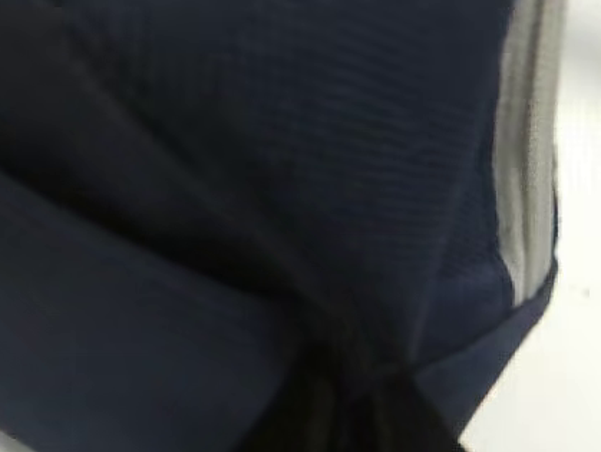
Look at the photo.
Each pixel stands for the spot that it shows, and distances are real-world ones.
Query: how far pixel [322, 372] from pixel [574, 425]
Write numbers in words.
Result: Twenty centimetres
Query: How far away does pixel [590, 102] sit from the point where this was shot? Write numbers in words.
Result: Thirty-seven centimetres
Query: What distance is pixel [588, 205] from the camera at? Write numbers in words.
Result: Thirty-three centimetres
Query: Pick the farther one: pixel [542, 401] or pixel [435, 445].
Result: Pixel [542, 401]
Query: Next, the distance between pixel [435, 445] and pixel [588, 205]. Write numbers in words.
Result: Twenty-eight centimetres
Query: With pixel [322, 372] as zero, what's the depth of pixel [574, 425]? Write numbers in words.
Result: Sixteen centimetres
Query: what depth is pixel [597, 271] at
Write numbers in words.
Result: Thirty-one centimetres
